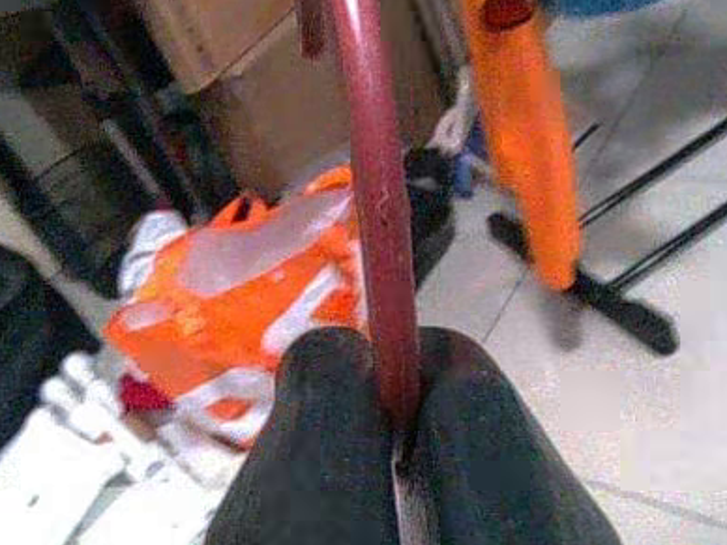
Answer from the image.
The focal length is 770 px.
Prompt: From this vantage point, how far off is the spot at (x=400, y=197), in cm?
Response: It's about 7.3 centimeters away.

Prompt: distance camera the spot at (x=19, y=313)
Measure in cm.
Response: Looks like 120.5 centimeters.

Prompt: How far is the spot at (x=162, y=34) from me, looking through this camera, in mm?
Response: The camera is 1021 millimeters from the spot at (x=162, y=34).

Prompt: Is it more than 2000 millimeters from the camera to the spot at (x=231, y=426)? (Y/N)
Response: N

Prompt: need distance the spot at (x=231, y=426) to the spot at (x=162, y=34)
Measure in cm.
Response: Approximately 53.2 centimeters.

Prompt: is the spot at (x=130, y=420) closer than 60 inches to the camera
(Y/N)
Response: Y

